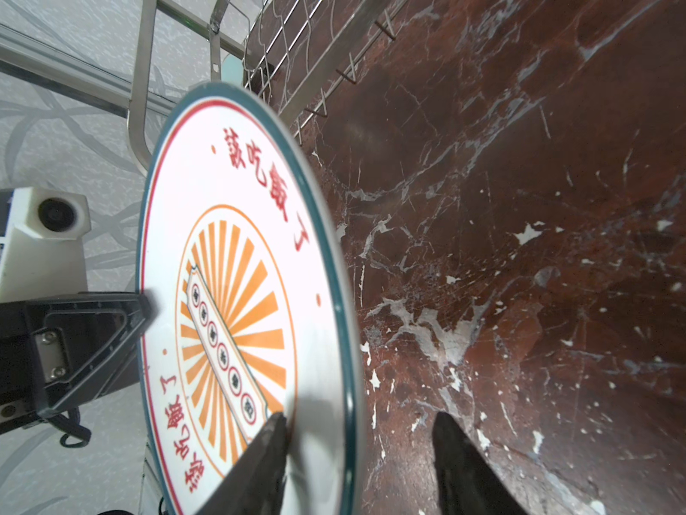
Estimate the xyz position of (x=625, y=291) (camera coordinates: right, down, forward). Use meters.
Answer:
(0.128, 0.014, 0.124)

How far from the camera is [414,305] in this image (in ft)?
0.670

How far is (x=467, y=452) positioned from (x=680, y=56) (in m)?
0.180

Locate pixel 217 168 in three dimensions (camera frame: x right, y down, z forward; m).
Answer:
(-0.050, -0.034, 0.121)

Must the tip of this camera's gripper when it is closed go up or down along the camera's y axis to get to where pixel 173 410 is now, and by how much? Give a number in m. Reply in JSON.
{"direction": "down", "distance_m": 0.027}

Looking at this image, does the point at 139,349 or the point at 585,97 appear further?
the point at 139,349

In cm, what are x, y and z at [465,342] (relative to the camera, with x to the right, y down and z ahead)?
(7.6, 4.9, 17.4)

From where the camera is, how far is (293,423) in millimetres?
87

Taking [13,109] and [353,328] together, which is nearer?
[353,328]

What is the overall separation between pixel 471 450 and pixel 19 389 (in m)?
0.248

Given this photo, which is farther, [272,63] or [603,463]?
[272,63]

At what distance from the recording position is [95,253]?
651 millimetres

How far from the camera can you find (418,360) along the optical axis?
196 mm

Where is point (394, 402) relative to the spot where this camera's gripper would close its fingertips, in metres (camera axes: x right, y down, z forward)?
(0.034, 0.046, 0.113)

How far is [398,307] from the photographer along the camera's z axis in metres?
0.214

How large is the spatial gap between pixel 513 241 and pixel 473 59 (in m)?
0.122

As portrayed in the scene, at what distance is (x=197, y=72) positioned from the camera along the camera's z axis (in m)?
0.655

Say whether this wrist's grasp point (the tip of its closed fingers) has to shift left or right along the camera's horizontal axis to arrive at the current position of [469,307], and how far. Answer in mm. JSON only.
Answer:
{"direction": "right", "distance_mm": 75}

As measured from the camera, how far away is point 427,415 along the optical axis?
0.612 ft

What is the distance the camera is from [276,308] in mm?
95

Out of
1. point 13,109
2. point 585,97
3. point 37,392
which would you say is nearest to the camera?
point 585,97

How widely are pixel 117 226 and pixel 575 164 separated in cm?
82.4

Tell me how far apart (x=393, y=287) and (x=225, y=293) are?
0.128 m

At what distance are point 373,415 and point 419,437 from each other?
0.041m

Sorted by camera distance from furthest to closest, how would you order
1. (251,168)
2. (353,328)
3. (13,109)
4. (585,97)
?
1. (13,109)
2. (585,97)
3. (251,168)
4. (353,328)

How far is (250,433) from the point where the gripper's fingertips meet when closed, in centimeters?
4.4

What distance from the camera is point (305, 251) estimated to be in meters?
0.074
